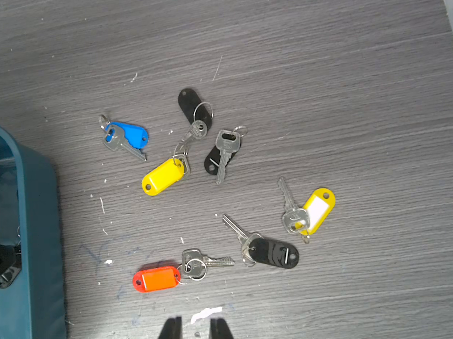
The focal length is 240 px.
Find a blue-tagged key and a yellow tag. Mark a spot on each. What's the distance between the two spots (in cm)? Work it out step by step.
Blue-tagged key: pixel (136, 133), depth ≈ 26.5 cm
Yellow tag: pixel (167, 173), depth ≈ 25.4 cm
Difference across the image ≈ 5.4 cm
Depth difference = 26.5 − 25.4 = 1.1 cm
Distance = √(difference across the image² + depth difference²) = √(5.4² + 1.1²) = 5.5 cm
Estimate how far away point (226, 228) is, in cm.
25.1
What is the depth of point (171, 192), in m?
0.26
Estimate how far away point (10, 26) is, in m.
0.30
